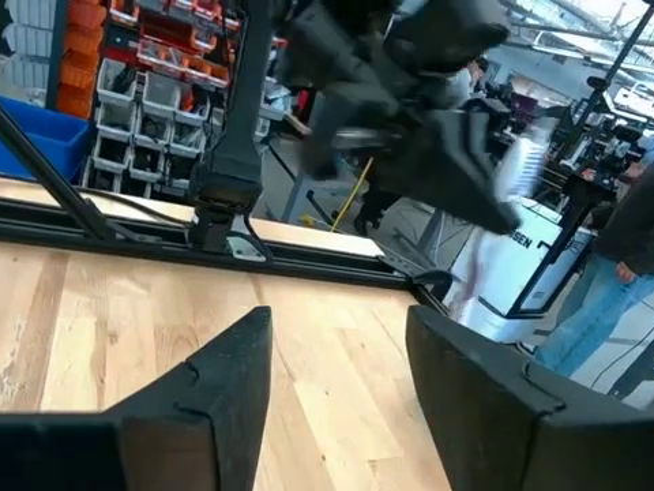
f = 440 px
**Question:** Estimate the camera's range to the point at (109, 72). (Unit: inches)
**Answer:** Maybe 77.6 in.

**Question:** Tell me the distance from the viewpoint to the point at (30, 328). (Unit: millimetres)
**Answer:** I'd estimate 393 mm.

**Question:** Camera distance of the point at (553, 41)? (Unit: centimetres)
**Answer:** 449.4 cm, roughly.

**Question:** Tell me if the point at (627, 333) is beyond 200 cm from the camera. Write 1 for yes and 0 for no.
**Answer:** 1

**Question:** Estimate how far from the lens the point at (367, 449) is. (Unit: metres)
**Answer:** Depth: 0.431 m.

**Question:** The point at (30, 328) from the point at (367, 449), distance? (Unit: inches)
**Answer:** approx 13.5 in

